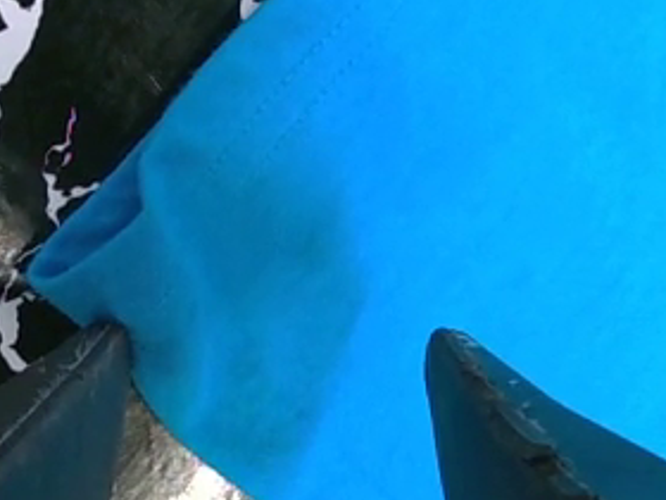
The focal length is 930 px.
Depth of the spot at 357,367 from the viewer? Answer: ~0.175 m
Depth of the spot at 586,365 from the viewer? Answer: ~0.206 m
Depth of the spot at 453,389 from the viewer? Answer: ~0.131 m
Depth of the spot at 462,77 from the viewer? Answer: ~0.175 m
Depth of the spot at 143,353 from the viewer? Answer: ~0.152 m
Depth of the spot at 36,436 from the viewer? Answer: ~0.099 m
